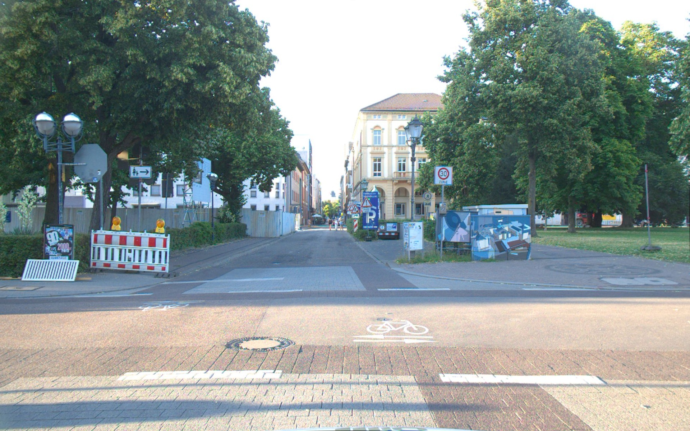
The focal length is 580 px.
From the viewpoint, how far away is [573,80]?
29438mm

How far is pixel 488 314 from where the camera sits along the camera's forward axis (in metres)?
8.18

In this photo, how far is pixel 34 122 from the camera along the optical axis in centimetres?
1583

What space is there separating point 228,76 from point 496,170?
4503 cm

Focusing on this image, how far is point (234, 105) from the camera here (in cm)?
1844

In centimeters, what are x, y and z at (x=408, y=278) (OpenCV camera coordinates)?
(132, 146, 1336)

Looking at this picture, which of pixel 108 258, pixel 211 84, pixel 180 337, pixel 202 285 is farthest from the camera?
pixel 108 258

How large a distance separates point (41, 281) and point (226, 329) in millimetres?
8227

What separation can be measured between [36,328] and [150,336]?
1790 mm

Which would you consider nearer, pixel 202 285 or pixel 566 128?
pixel 202 285

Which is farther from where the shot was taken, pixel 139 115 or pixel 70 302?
pixel 139 115

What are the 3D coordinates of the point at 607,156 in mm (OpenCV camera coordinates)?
(15816, -3273, 35709)

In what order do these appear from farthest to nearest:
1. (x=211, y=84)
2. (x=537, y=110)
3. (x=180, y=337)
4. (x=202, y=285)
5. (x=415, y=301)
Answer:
(x=537, y=110)
(x=211, y=84)
(x=202, y=285)
(x=415, y=301)
(x=180, y=337)

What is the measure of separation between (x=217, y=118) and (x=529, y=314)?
17681 millimetres

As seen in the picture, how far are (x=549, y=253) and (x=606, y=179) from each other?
19501 mm

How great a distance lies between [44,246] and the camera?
14431mm

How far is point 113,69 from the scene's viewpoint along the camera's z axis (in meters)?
16.5

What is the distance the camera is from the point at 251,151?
39.6 m

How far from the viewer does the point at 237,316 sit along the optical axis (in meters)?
8.13

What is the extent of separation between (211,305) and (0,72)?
10422 millimetres

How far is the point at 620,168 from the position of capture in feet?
117

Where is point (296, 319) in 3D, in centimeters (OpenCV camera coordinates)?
(-74, 140, 797)

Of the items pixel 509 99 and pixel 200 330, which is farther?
pixel 509 99
